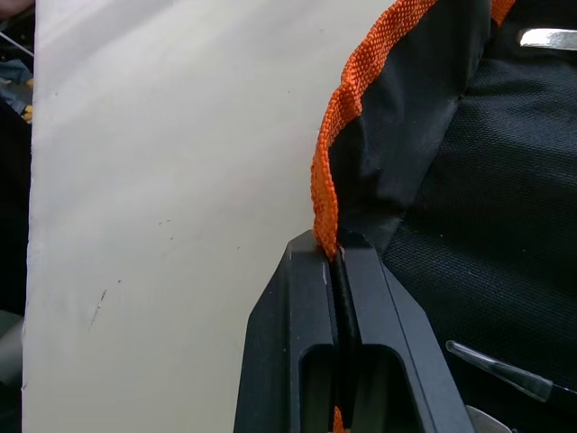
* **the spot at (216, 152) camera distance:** 180 mm
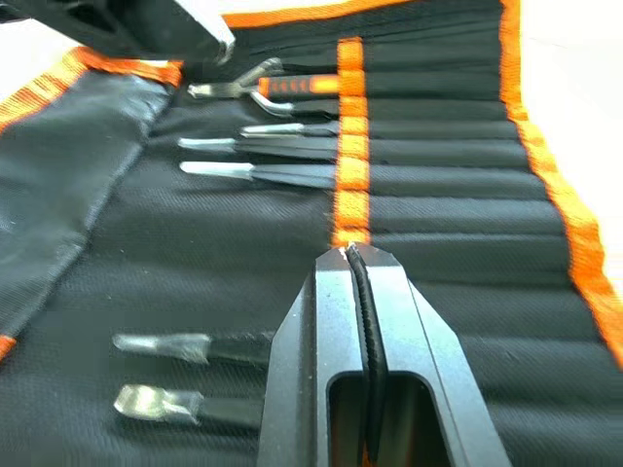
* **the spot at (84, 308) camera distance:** 103 mm
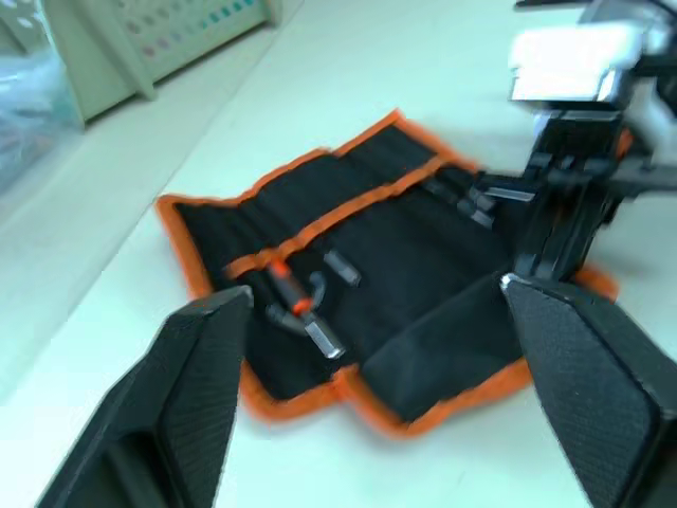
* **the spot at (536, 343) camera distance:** 88 mm
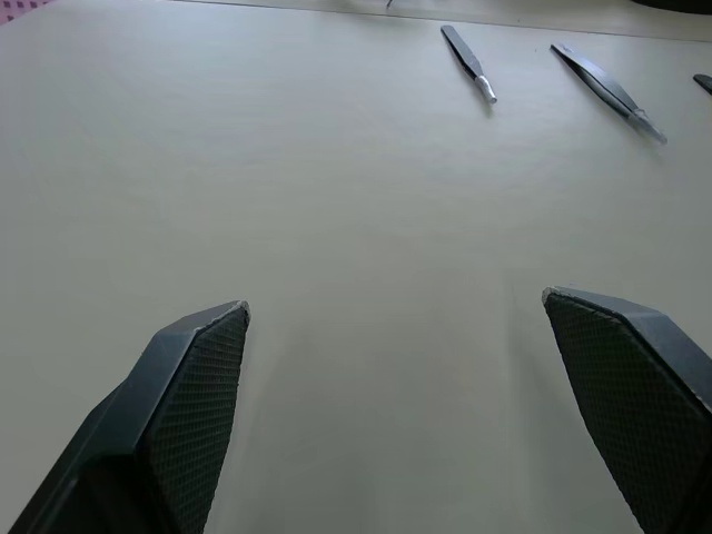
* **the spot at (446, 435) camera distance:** 100 mm
